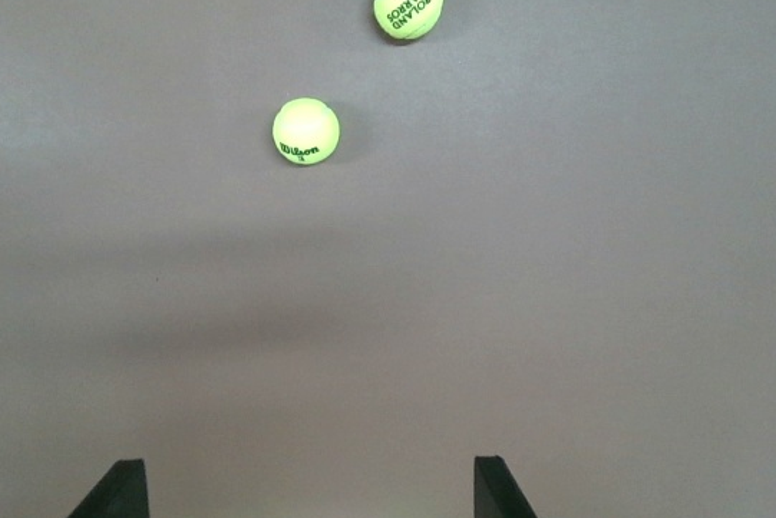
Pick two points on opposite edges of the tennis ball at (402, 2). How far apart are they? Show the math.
Actual span ~ 6.5 cm
Opposite edges: (375, 2), (442, 2)
Span in the image = 442 - 375 = 67 px
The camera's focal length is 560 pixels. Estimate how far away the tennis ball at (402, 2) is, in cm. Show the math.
Depth = focal length * actual span / span in the image = 560 * 6.5 / 67 = 54.3 cm
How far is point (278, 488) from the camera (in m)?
0.708
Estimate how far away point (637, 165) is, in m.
0.607
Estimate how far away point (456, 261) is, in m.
0.636
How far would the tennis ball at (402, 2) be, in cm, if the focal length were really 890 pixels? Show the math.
Depth = focal length * actual span / span in the image = 890 * 6.5 / 67 = 86.3 cm
